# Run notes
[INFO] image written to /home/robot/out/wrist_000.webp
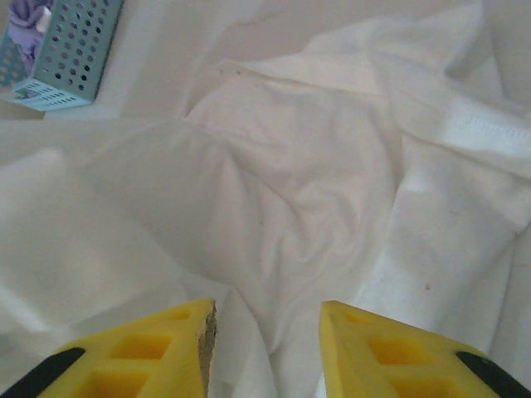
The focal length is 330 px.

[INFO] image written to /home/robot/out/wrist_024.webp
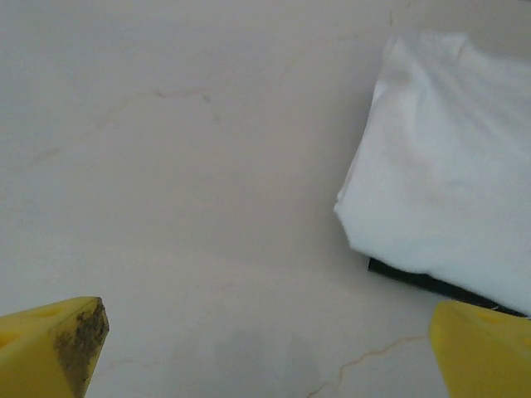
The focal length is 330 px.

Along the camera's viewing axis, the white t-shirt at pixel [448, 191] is 0.18 m out.
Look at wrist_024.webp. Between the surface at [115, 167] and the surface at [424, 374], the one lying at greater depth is the surface at [115, 167].
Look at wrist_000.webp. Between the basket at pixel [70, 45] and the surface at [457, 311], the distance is 0.52 m.
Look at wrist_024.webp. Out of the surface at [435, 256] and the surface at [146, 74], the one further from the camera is the surface at [146, 74].
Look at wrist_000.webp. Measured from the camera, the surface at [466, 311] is 0.17 m away.
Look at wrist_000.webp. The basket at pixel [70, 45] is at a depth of 0.44 m.
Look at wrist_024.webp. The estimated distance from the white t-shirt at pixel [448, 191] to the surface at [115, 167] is 0.23 m.
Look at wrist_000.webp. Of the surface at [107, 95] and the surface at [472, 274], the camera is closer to the surface at [472, 274].
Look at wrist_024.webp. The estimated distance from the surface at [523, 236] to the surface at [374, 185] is 0.08 m.
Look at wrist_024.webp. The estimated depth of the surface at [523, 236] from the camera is 0.17 m.
